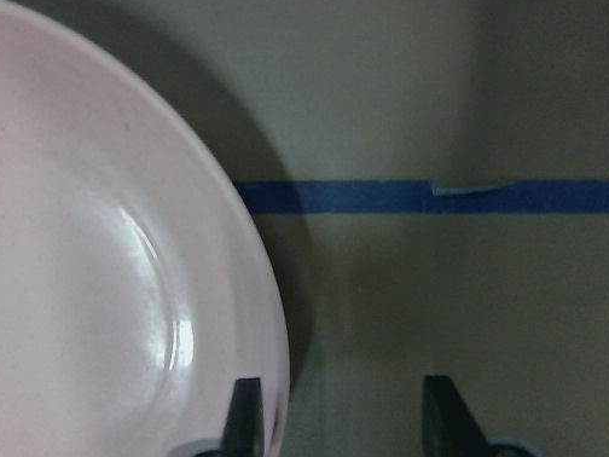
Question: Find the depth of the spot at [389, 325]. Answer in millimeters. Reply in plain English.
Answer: Relative to the camera, the spot at [389, 325] sits at a depth of 176mm.

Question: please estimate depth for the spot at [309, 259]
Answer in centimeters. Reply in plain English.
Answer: The spot at [309, 259] sits 17cm from the camera.

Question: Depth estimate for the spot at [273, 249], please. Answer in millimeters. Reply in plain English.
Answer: Relative to the camera, the spot at [273, 249] sits at a depth of 173mm.

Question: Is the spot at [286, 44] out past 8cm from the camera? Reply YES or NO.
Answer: YES

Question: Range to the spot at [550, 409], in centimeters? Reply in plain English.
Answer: Measured from the camera, the spot at [550, 409] is 18cm away.

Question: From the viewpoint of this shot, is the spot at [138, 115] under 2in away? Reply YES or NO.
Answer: NO

